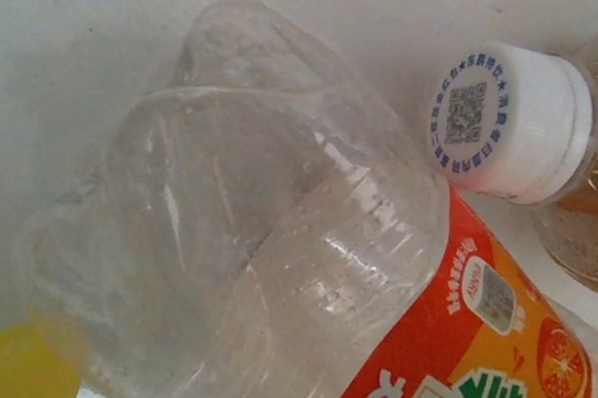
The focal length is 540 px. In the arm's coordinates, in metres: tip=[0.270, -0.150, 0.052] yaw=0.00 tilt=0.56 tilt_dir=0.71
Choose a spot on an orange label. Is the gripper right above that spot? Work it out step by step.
Orange label: pixel (475, 385)
Spot straight below the gripper: (343, 344)
Gap right in the picture ≈ 0.012 m
Gap up in the picture ≈ 0.001 m
Picture right, in the arm's axes = (cos(yaw), sin(yaw)) = (cos(0.00), sin(0.00)) = (1.000, 0.000)
Picture up, in the arm's axes = (-sin(yaw), cos(yaw)) = (0.000, 1.000)
Move = gap right × picture right + gap up × picture up = 0.012 × (1.000, 0.000) + 0.001 × (0.000, 1.000) = (0.012, 0.001) m
Goal = tip + move = (0.270, -0.150) + (0.012, 0.001) = (0.282, -0.149) m
Distance to move = √(0.012² + 0.001²) = 0.012 m
Lined up (within 0.02 m)? 0.012 < 0.02, so yes
